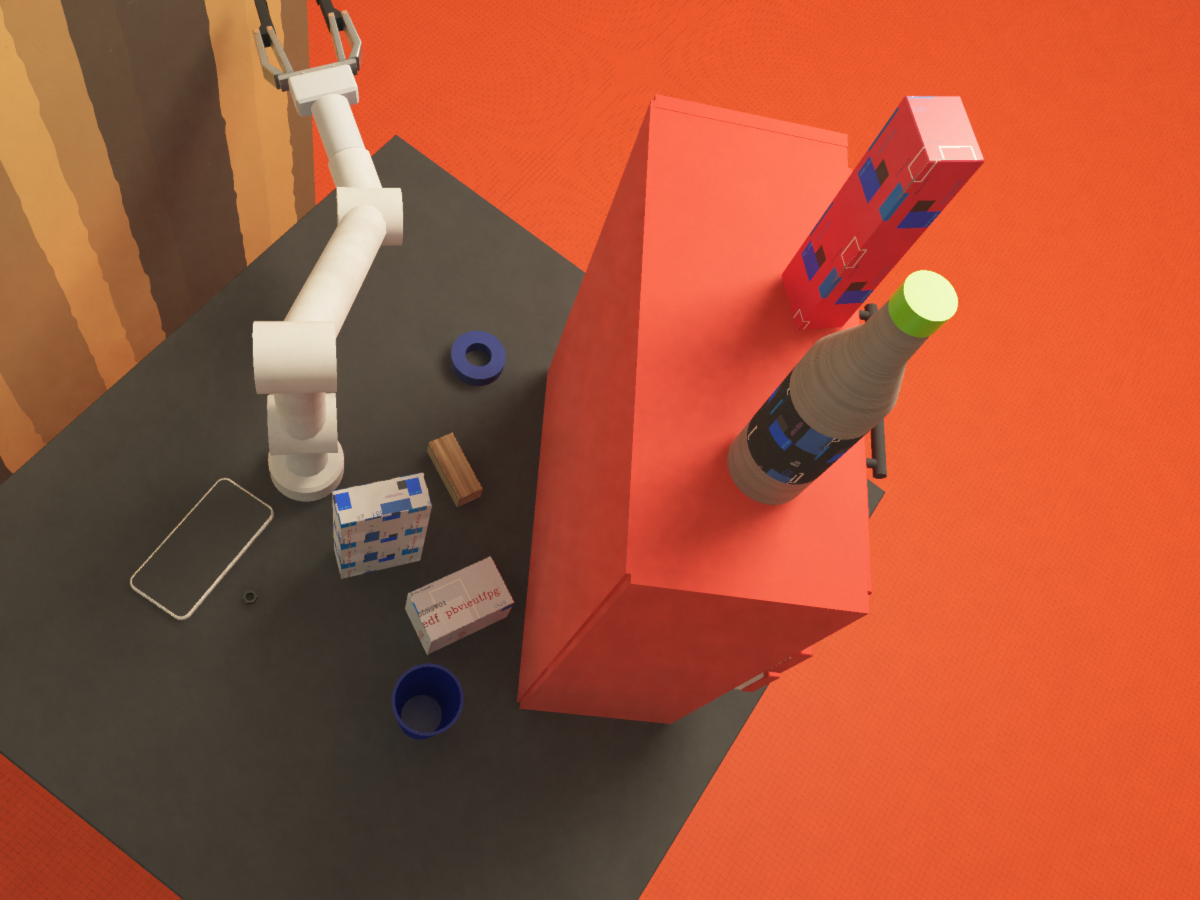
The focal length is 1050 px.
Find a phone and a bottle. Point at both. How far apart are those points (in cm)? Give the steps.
Phone: pixel (202, 549), depth: about 110.5 cm
Bottle: pixel (837, 393), depth: about 59.6 cm
Gap across the image: about 57.2 cm
Depth gap = 110.5 - 59.6 = 50.9 cm
Distance = sqrt(gap across the image^2 + depth gap^2) = sqrt(57.2^2 + 50.9^2) = 76.6 cm
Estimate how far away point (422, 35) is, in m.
2.66
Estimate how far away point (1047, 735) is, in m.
2.28
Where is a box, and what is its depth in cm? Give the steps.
Position in the image: (380, 524)
Opposite edges: (334, 535), (429, 515)
Span in pixels = sqrt((429 - 334)^2 + (535 - 515)^2) = 97 px
Real span: about 9.2 cm
Distance = focal length * real span / span in pixels = 1050 * 9.2 / 97 = 99.6 cm
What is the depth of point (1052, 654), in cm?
235.8
